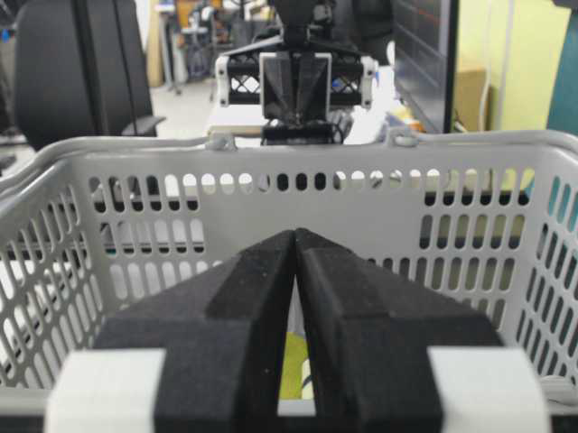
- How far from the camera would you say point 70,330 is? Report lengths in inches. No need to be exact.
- Approximately 17 in.
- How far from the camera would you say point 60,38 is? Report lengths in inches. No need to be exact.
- Approximately 64 in.
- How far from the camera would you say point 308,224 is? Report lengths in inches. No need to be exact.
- Approximately 18 in.
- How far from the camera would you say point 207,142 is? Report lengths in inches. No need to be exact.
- Approximately 17 in.
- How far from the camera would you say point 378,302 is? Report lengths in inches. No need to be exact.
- Approximately 4 in.
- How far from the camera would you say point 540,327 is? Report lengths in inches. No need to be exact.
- Approximately 18 in.
